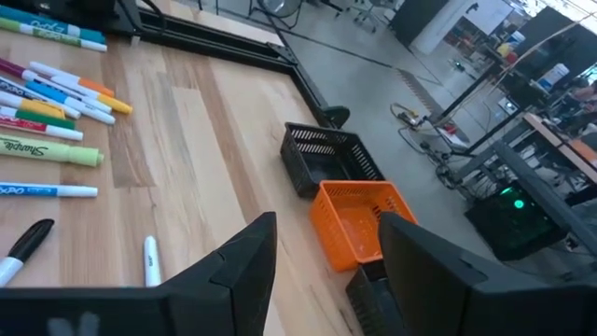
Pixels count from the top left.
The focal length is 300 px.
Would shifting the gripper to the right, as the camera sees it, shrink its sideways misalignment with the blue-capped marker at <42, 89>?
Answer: no
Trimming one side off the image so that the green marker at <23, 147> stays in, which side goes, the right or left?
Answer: right
